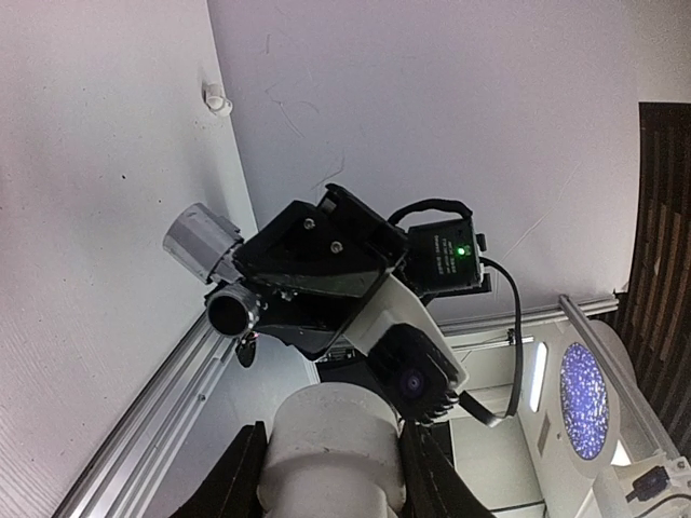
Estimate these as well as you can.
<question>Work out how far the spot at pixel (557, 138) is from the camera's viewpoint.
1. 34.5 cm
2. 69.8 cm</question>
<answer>2.</answer>
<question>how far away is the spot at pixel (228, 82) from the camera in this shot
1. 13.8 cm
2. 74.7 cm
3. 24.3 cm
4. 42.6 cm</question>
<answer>2.</answer>
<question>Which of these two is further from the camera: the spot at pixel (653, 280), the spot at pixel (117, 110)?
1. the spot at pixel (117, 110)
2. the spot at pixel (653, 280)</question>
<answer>2.</answer>
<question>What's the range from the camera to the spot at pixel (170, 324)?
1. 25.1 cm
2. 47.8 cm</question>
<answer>2.</answer>
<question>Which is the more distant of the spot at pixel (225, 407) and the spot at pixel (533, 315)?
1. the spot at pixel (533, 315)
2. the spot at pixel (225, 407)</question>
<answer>1.</answer>
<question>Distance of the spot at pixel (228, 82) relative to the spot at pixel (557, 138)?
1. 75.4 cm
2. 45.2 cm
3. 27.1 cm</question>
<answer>1.</answer>
